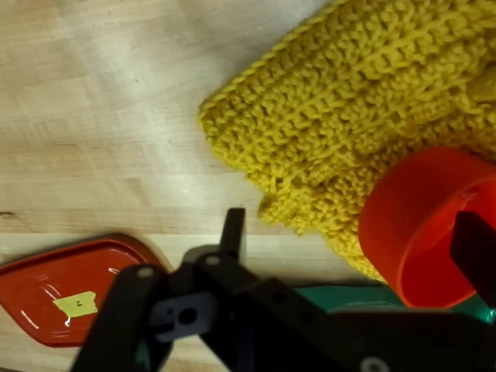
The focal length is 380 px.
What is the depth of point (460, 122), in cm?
16.6
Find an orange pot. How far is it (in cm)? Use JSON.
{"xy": [400, 222], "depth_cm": 15.9}
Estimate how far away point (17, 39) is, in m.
0.263
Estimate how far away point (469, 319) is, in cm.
9.4
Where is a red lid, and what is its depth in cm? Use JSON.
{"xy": [52, 294], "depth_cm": 37.6}
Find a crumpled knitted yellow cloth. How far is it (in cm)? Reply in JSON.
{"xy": [332, 113], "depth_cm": 17.7}
